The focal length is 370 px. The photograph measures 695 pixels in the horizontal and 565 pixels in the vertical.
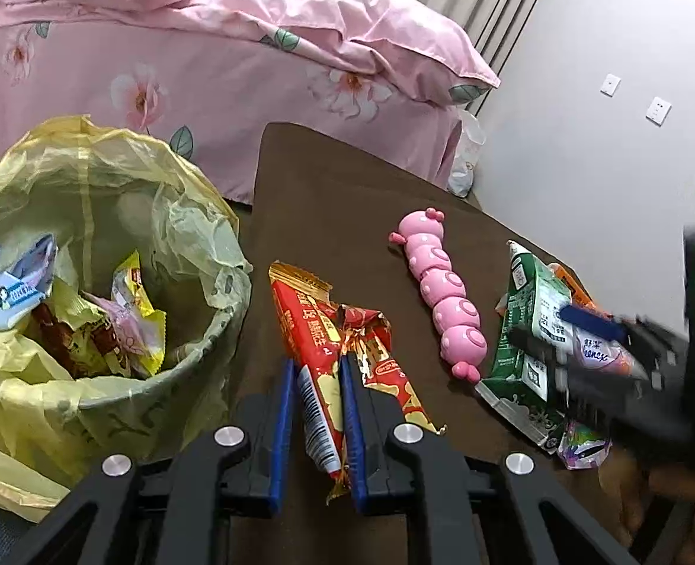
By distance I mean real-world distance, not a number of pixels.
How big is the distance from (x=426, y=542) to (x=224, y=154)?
545mm

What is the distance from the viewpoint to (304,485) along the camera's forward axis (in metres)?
0.131

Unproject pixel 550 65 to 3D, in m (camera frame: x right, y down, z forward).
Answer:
(1.038, -1.059, 1.363)

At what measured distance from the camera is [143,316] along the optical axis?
0.765 ft

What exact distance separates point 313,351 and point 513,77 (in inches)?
87.41

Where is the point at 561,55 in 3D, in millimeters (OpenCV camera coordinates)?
(1064, -1077, 1277)

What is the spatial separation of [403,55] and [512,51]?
2006mm

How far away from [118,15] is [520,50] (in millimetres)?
2144

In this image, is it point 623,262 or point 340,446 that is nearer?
point 340,446

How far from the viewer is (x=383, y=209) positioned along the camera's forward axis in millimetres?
324

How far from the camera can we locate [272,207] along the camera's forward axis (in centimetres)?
25.4

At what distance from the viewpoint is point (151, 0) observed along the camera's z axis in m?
0.306

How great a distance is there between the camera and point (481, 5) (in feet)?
5.235

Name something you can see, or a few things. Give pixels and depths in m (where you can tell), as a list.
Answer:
- pink caterpillar toy [444, 293]: 0.243 m
- carton [522, 300]
- brown table [319, 198]: 0.284 m
- pink bed [177, 61]: 0.403 m
- red snack wrapper [313, 328]: 0.125 m
- yellow bag [41, 281]: 0.150 m

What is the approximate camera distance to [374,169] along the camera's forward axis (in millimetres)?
388

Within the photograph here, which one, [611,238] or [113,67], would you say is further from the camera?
[611,238]

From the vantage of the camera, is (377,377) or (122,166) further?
(122,166)

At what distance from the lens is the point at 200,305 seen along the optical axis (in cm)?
23.8
